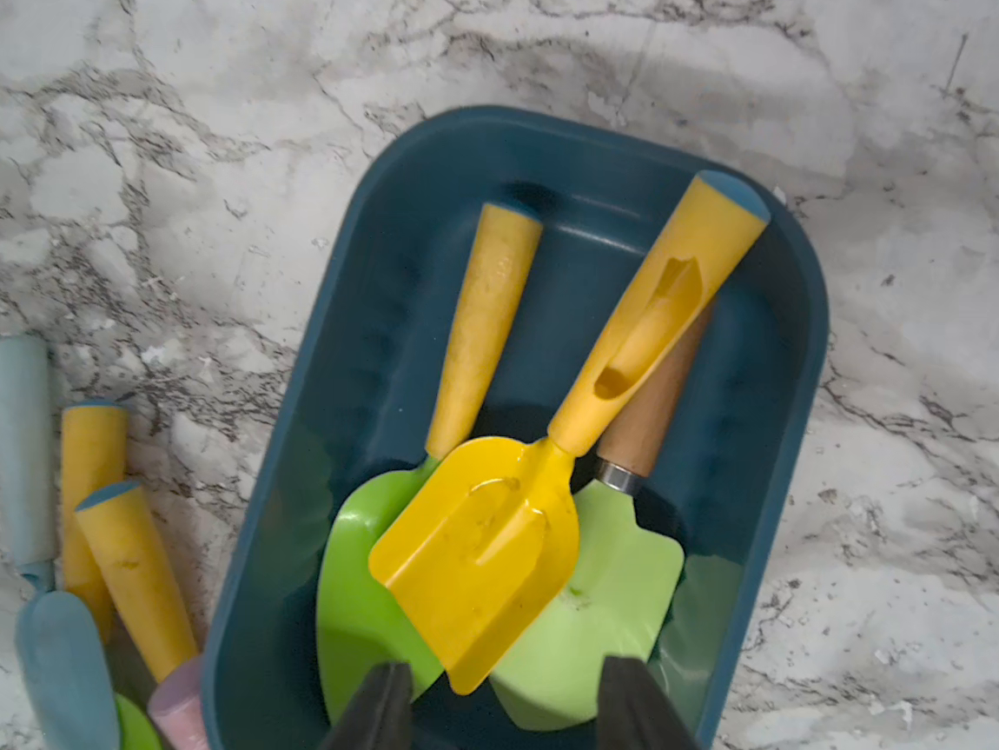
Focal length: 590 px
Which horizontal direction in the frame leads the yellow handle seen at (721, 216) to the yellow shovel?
left
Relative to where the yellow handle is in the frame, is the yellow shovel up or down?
down
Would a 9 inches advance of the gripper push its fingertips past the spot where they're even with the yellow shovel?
Yes
